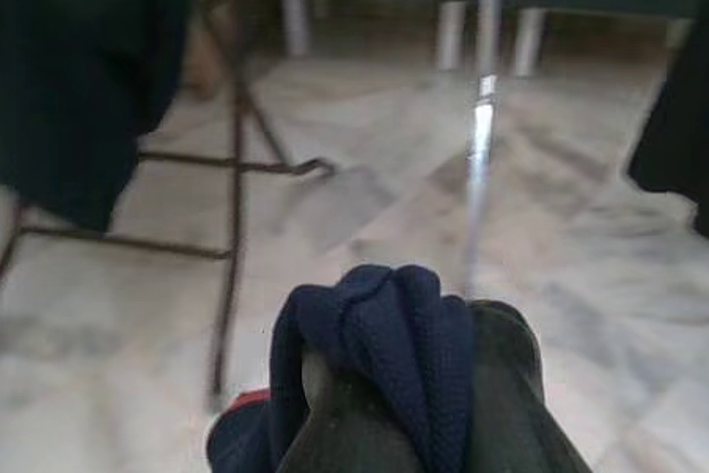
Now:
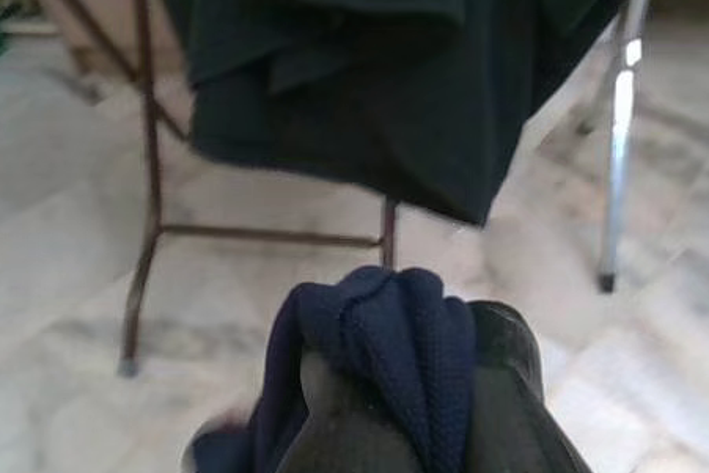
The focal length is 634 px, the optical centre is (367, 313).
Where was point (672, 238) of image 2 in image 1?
[540, 270]
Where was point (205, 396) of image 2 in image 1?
[46, 395]
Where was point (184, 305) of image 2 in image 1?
[50, 305]
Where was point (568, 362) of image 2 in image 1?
hidden
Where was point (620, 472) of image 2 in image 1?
out of view
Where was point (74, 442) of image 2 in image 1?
out of view
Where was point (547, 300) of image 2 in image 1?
hidden
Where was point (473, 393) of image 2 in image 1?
on the gripper
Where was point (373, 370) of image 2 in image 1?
on the gripper
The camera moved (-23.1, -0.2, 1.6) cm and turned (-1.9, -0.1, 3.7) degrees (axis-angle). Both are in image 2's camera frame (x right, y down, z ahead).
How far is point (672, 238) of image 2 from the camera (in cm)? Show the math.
Same point in image 1: (540, 270)
Lens distortion: small
With the camera's turn undone = (540, 270) rotated by (1.9, 0.1, -3.7) degrees = (538, 238)
Shift in x = 538 − 672 = -134 px
Pixels from centre = 538 − 367 = 171 px
Depth = (focal length × move right − pixels from centre × move ahead) / shift = (634 × (-23.1) − 171 × 1.6) / (-134) = (-14645.4 − 273.6) / (-134) = -14919 / (-134) = 111.3 cm
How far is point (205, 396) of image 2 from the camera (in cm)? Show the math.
Same point in image 1: (46, 395)
Lens distortion: small
With the camera's turn undone = (46, 395) rotated by (1.9, 0.1, -3.7) degrees = (54, 394)
Shift in x = 54 − 205 = -151 px
Pixels from centre = 54 − 367 = -313 px
Depth = (focal length × move right − pixels from centre × move ahead) / shift = (634 × (-23.1) − (-313) × 1.6) / (-151) = (-14645.4 − (-500.8)) / (-151) = -14144.6 / (-151) = 93.7 cm
